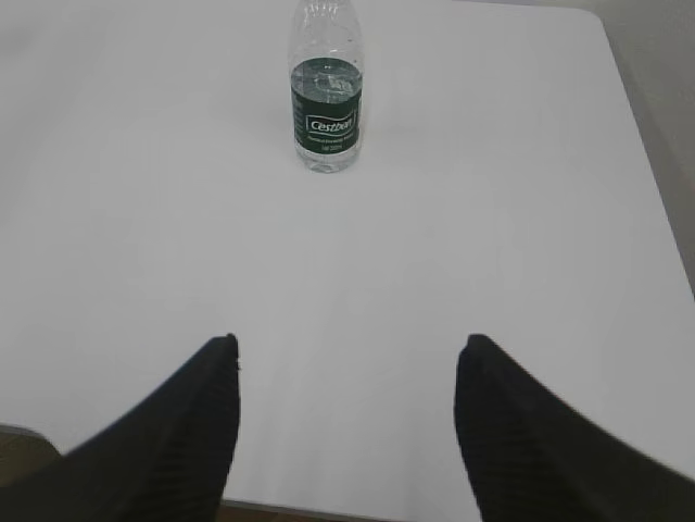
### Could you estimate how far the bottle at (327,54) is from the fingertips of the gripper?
Looks like 32.2 centimeters.

